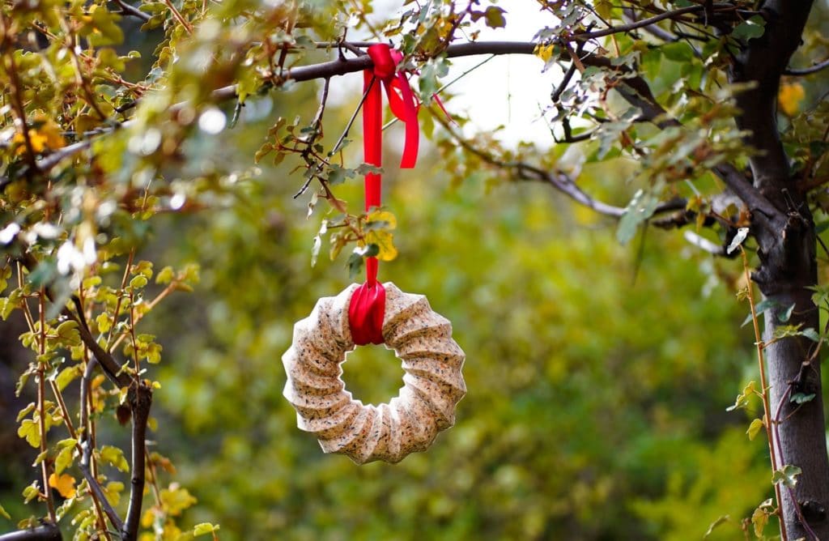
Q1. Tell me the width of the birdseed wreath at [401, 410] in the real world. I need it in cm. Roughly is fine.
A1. 19 cm

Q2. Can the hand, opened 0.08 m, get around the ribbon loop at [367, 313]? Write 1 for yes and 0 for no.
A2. 1

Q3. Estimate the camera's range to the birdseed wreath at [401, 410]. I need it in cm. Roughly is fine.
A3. 136 cm

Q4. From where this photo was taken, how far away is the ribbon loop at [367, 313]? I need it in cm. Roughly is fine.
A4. 135 cm

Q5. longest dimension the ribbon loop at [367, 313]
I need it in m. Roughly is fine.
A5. 0.07 m

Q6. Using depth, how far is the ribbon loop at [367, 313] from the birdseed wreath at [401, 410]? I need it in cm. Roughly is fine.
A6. 11 cm

